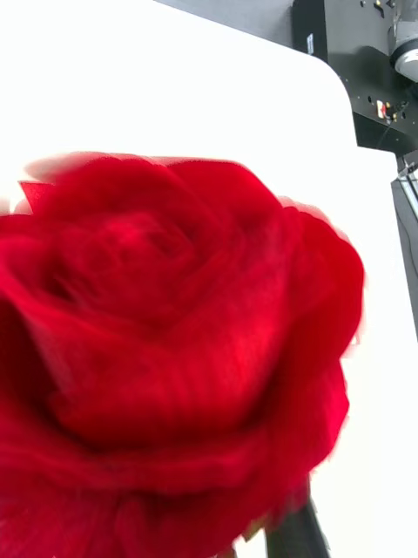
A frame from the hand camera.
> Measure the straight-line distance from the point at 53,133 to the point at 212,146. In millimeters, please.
122 mm.
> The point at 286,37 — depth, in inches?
57.6 in.
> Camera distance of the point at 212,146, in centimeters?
28.3 cm.
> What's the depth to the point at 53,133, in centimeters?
22.6 cm.
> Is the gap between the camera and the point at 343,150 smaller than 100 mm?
No.
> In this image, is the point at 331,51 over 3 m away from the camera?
No.
